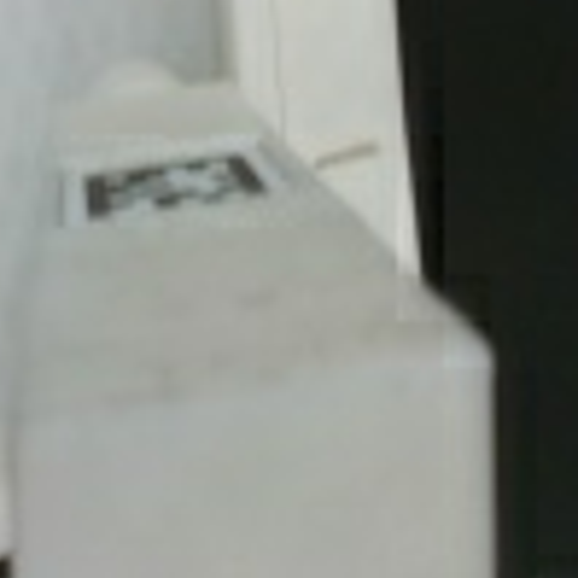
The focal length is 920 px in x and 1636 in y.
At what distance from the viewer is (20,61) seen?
173 millimetres

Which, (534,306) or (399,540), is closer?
(399,540)

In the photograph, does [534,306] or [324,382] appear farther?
[534,306]

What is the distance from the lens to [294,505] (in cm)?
7.9

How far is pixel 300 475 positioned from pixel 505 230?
4.86 inches

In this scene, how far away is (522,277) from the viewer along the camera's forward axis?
0.640 feet

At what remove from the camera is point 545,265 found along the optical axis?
19.5cm

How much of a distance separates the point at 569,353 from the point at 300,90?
74 millimetres

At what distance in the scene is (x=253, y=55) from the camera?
155mm

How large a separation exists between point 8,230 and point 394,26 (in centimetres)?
7.8

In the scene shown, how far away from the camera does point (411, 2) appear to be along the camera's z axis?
185mm

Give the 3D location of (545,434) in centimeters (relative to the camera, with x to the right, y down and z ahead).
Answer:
(5.2, 1.6, 20.0)

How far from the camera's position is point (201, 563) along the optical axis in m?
0.077

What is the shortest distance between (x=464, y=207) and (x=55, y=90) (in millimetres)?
83

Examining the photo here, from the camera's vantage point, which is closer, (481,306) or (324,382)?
(324,382)

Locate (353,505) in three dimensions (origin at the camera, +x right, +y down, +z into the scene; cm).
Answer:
(0.5, 1.0, 8.0)

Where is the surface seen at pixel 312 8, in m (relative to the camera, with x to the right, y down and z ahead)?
(0.004, -0.026, 0.155)

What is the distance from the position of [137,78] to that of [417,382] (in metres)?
0.104

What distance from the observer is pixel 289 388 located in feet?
0.254

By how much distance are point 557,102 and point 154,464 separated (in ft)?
0.449

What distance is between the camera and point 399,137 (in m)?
0.159
